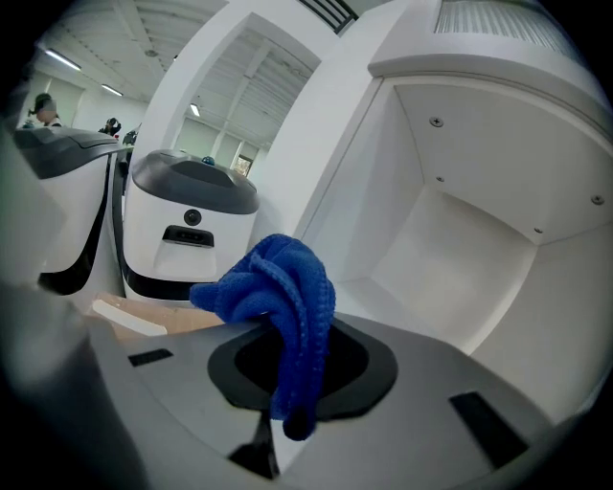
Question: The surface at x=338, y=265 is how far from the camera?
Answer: 0.180 metres

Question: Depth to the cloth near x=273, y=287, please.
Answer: 0.088 metres

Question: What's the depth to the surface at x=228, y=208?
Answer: 0.438 metres

